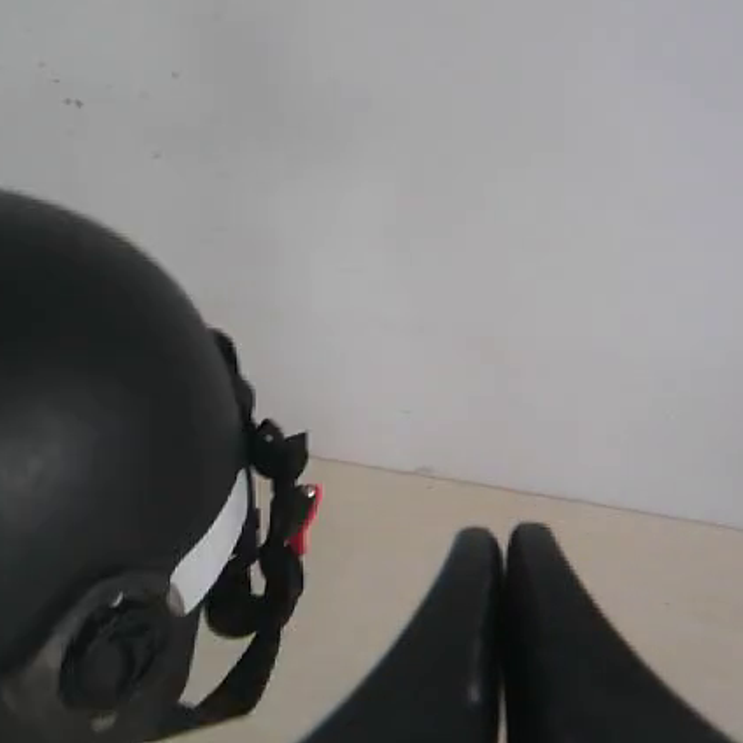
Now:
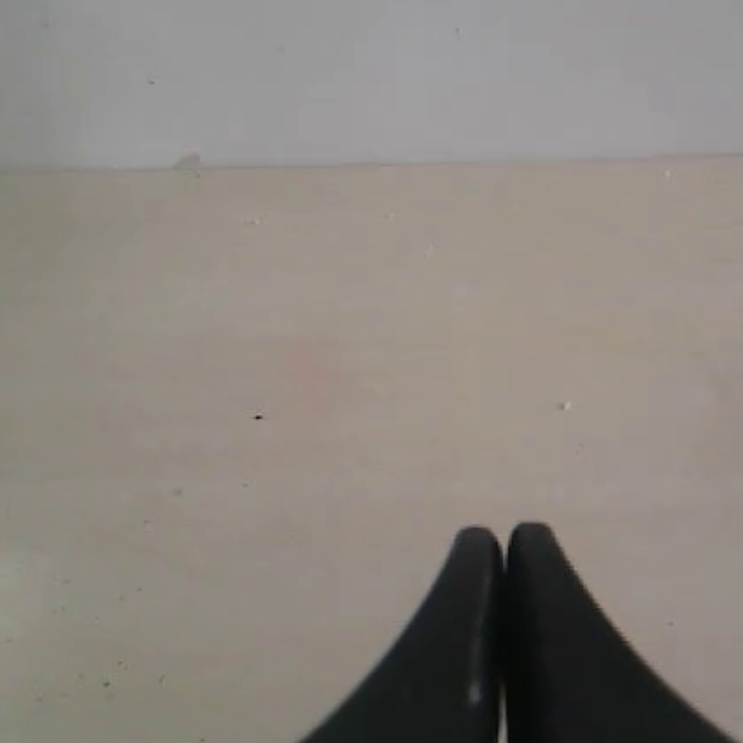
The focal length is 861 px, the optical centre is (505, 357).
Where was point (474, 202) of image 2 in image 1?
[651, 575]
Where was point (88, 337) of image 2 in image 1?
[329, 687]
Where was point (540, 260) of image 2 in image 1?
[703, 668]
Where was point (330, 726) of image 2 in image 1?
on the gripper
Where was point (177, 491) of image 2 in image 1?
out of view
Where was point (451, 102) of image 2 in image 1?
[643, 475]
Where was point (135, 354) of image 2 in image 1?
hidden
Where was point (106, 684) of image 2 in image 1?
out of view
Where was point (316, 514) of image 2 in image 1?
out of view
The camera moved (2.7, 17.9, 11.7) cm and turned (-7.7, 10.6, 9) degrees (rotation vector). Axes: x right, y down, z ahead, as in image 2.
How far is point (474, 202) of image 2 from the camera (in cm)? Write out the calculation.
Match in image 1: (651, 575)
Lens distortion: small
Without the rotation = (651, 575) rotated by (7.7, -10.6, -9) degrees = (511, 441)
Parallax in y = 441 - 202 = 239 px
Pixels from centre = 441 - 357 = 84 px
Depth = (focal length × move down - pixels from centre × move ahead) / parallax = (861 × 17.9 - 84 × 11.7) / 239 = (15411.9 - 982.8) / 239 = 14429.1 / 239 = 60.4 cm
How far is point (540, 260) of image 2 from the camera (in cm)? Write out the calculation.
Match in image 1: (703, 668)
Lens distortion: small
Without the rotation = (703, 668) rotated by (7.7, -10.6, -9) degrees = (571, 516)
Parallax in y = 516 - 260 = 256 px
Pixels from centre = 516 - 357 = 159 px
Depth = (focal length × move down - pixels from centre × move ahead) / parallax = (861 × 17.9 - 159 × 11.7) / 256 = (15411.9 - 1860.3) / 256 = 13551.6 / 256 = 52.9 cm
